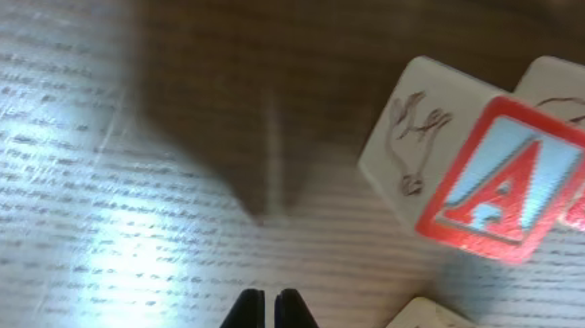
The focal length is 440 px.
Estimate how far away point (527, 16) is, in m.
0.100
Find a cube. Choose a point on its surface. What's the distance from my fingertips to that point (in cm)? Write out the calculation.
Where the fingertips would meet: at (262, 311), depth ≈ 9.5 cm
Cube: at (474, 164), depth ≈ 7.7 cm
Forward = object depth - fingertip depth = 7.7 - 9.5 = -1.8 cm
Right of the fingertips ≈ 3.8 cm
Down from the fingertips ≈ -3.2 cm
Total distance = √(forward² + right² + down²) = √((-1.8)² + 3.8² + (-3.2)²) = 5.3 cm
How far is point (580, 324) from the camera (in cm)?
15.2
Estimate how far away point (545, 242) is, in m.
0.132
